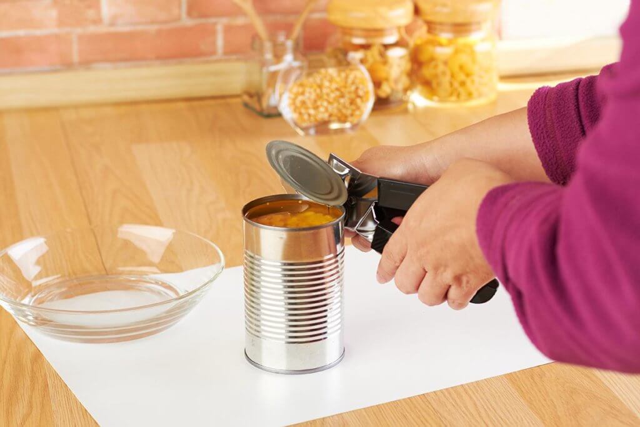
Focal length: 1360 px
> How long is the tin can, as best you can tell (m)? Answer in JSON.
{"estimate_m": 0.13}
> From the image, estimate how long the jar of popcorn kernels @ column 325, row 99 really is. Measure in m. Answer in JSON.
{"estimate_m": 0.11}
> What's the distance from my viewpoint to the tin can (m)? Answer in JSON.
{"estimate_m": 0.98}
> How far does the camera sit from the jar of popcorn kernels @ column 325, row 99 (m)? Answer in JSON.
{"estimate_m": 1.51}
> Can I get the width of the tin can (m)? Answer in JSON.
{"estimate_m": 0.07}
